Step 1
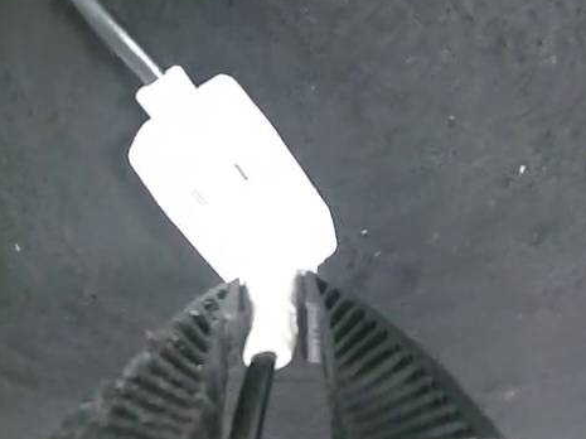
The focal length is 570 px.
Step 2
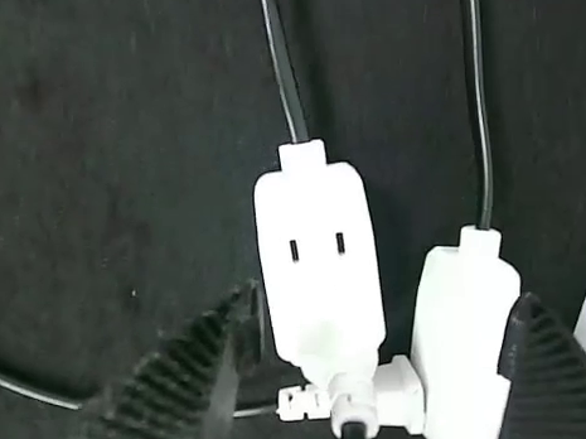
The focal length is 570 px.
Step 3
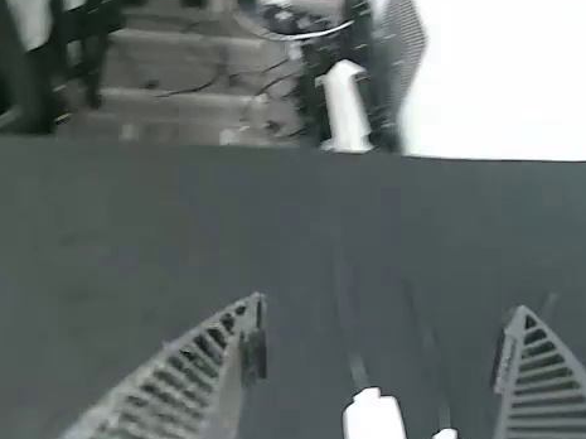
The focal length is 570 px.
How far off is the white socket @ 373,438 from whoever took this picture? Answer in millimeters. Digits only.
377
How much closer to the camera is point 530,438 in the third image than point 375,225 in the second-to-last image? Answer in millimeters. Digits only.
78
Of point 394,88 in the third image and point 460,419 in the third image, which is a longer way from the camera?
point 394,88 in the third image
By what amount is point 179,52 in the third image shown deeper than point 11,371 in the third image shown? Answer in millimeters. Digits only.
1375
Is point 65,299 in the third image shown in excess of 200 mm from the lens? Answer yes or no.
yes
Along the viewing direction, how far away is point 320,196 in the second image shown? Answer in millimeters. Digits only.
139
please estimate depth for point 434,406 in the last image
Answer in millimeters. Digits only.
399
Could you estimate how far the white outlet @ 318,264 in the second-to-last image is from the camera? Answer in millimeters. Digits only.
139
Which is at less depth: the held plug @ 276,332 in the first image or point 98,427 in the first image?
point 98,427 in the first image
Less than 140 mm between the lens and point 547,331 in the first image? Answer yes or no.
no
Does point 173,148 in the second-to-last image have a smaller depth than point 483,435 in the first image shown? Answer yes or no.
no
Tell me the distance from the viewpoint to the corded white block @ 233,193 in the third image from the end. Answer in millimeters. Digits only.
144
